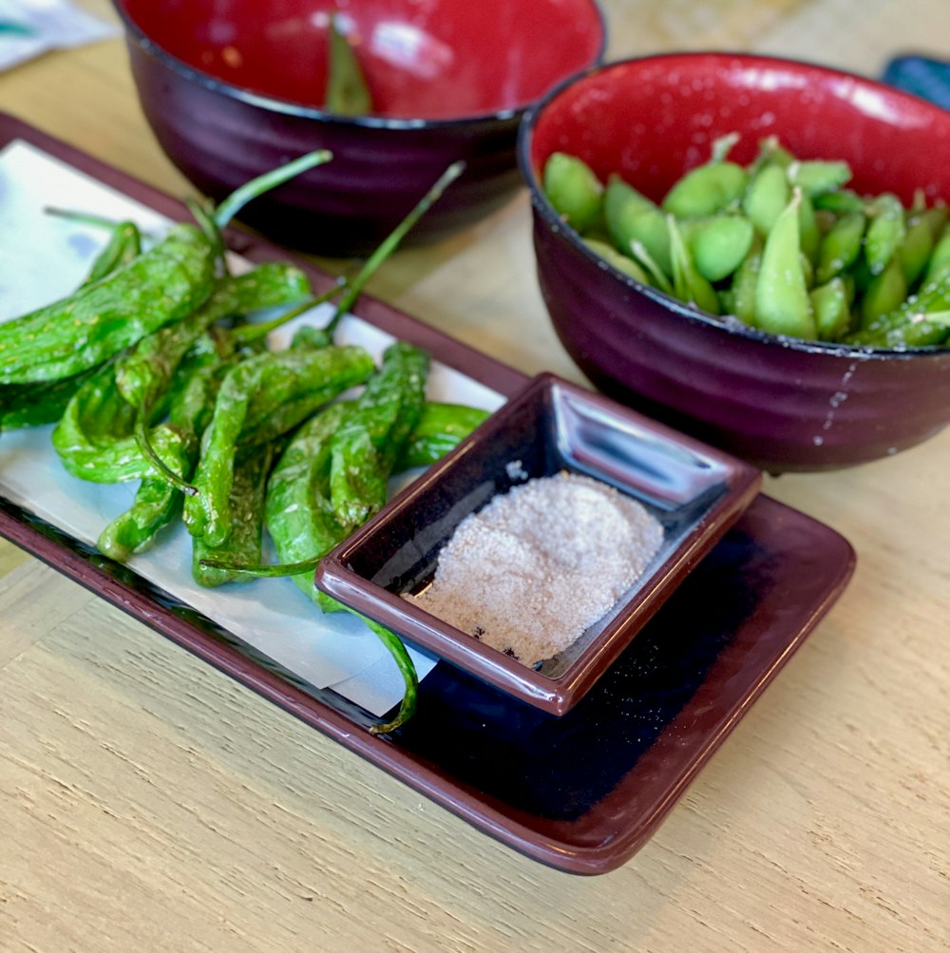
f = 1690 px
the green soybean pod at [784, 280] physical width = 1.2 cm
the brown ceramic dish at [511, 462] width, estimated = 6.5 cm
point-to-point distance the green soybean pod at [784, 280]–the shishito pepper at [184, 334] = 14.5 cm
